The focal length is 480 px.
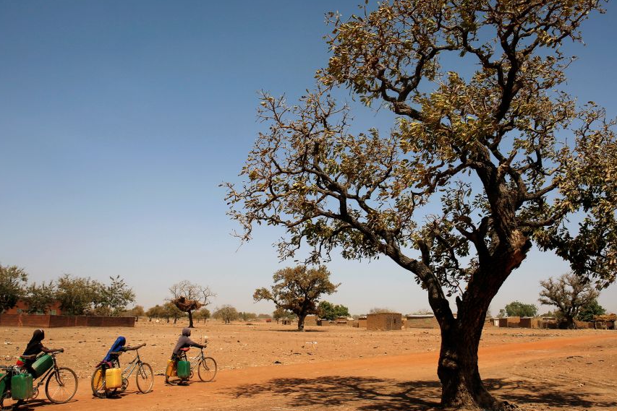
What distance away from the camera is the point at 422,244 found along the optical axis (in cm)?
1283

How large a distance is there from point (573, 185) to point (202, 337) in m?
32.6

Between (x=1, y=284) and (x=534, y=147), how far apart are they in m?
64.3

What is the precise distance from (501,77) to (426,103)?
2.23 metres

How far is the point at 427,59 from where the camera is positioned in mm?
12420

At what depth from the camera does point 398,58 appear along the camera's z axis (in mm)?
12439

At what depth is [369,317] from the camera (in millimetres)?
64220

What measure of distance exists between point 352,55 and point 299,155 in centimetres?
306

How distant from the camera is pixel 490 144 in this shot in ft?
38.1

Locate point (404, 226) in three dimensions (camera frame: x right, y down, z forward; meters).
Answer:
(2.49, 0.53, 12.24)

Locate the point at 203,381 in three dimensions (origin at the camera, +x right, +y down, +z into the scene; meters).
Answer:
(-3.74, 6.32, 17.47)

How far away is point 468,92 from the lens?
12.2 metres

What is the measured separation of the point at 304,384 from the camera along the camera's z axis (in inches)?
655

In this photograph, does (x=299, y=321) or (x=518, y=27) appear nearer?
(x=518, y=27)

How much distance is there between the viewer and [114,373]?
44.2 ft

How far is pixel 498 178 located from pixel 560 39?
11.8 feet

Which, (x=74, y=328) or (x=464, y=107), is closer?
(x=464, y=107)

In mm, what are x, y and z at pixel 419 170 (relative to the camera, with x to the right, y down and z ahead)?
(2366, -739, 10031)

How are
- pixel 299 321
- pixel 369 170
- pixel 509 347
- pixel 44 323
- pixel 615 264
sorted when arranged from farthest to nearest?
pixel 299 321 → pixel 44 323 → pixel 509 347 → pixel 369 170 → pixel 615 264

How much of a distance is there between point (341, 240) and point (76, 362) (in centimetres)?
1338

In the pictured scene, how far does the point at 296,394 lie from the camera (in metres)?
14.3

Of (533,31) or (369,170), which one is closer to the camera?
(533,31)

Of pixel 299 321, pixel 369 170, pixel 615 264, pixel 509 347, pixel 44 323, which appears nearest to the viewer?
pixel 615 264
